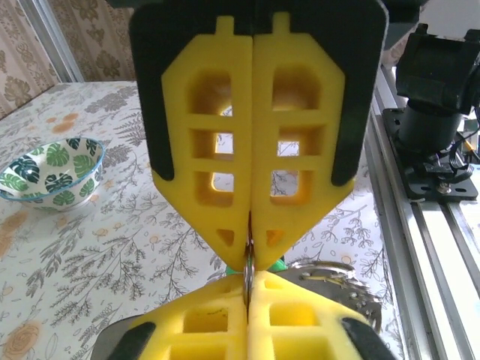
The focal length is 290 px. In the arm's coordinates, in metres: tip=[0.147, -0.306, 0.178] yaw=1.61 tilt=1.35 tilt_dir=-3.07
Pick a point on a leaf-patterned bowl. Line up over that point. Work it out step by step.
Leaf-patterned bowl: pixel (46, 169)
Going straight down, the gripper lands at: (248, 287)
Gap right in the image ≈ -0.287 m
Gap up in the image ≈ 0.265 m
Image right, in the arm's axes = (cos(yaw), sin(yaw)) = (cos(1.61), sin(1.61)) = (-0.039, 0.999)
Image up, in the arm's axes = (-sin(yaw), cos(yaw)) = (-0.999, -0.039)
Move = gap right × image right + gap up × image up = -0.287 × (-0.039, 0.999) + 0.265 × (-0.999, -0.039) = (-0.254, -0.297) m
New position = tip + move = (0.147, -0.306) + (-0.254, -0.297) = (-0.107, -0.603) m
Length of the move = √((-0.254)² + (-0.297)²) = 0.391 m
Already lined up (within 0.02 m)? 0.391 ≥ 0.02, so no
